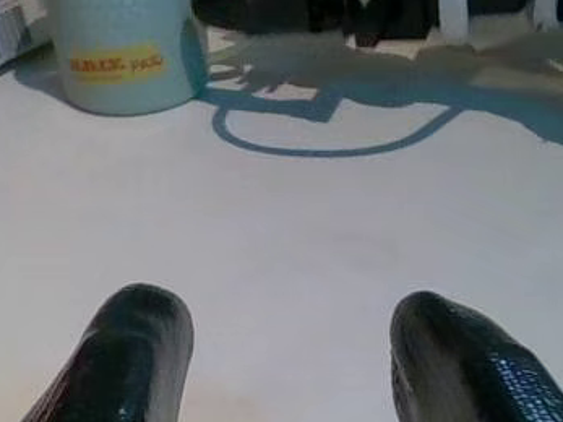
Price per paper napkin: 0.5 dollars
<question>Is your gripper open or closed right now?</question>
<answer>My gripper is open.</answer>
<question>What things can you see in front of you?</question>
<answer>I can see a pale container with a yellow label, some dark and white objects at the back, and my two dark gripper fingers over a white surface.</answer>
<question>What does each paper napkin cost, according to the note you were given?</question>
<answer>Each paper napkin costs 0.5 dollars.</answer>
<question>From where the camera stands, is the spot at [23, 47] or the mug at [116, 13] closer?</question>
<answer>It looks like the mug at [116, 13] is nearer.</answer>
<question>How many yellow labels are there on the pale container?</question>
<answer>There is one yellow label on it.</answer>
